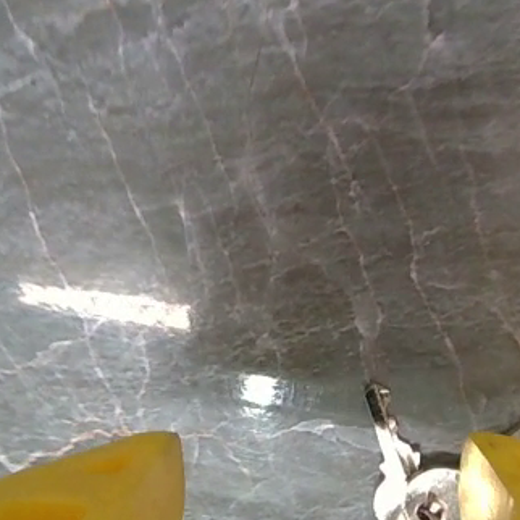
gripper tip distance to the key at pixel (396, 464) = 1 inch.
